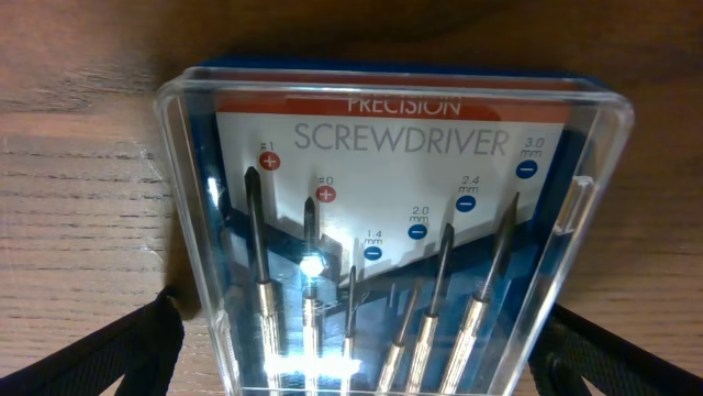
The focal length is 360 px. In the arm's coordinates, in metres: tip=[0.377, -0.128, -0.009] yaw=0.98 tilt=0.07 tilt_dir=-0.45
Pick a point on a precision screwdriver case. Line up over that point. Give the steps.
Precision screwdriver case: pixel (391, 186)
Spot straight below the gripper: (347, 327)
Gap right in the image ~ 0.009 m
Gap up in the image ~ 0.044 m
Image right, in the arm's axes = (cos(yaw), sin(yaw)) = (cos(0.98), sin(0.98)) = (0.557, 0.830)
Image up, in the arm's axes = (-sin(yaw), cos(yaw)) = (-0.830, 0.557)
Move = gap right * image right + gap up * image up = 0.009 * (0.557, 0.830) + 0.044 * (-0.830, 0.557) = (-0.032, 0.032) m
Target = tip + move = (0.377, -0.128) + (-0.032, 0.032) = (0.345, -0.096) m
Distance to move = sqrt((-0.032)**2 + 0.032**2) = 0.045 m
Lined up already (within 0.02 m)? 0.045 >= 0.02, so no
